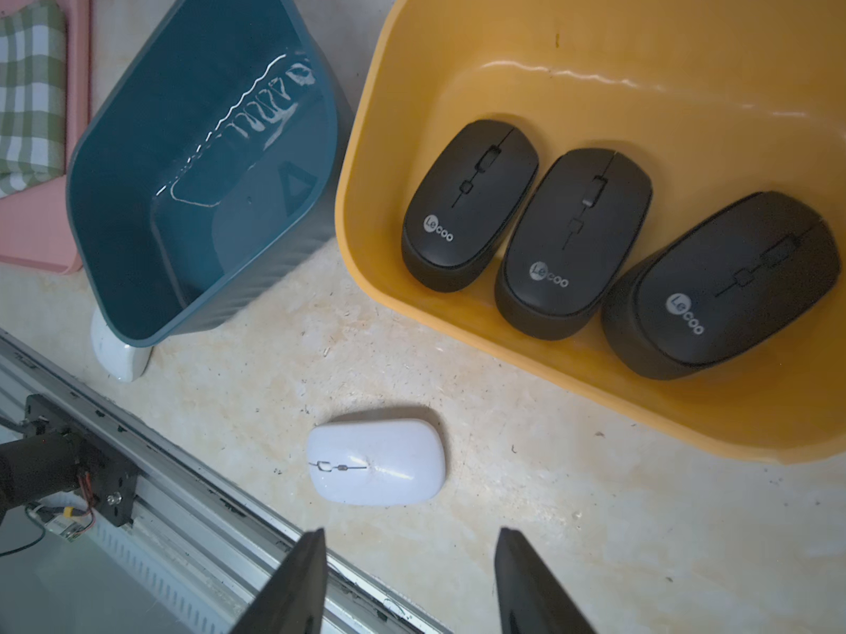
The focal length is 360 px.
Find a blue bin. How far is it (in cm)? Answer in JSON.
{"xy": [204, 173], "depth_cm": 31.0}
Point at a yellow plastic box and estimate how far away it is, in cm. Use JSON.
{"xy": [746, 98], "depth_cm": 17.1}
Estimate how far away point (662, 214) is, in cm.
19.0
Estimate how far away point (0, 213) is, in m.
0.435
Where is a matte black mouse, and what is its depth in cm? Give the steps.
Position in the image: (468, 196)
Edges: (422, 181), (507, 226)
Size in the image = sqrt((507 - 422)^2 + (226 - 181)^2) = 96 px
True size ≈ 5.6 cm
Depth = focal length * true size / size in the image = 360 * 5.6 / 96 = 21.0 cm
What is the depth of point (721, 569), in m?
0.192
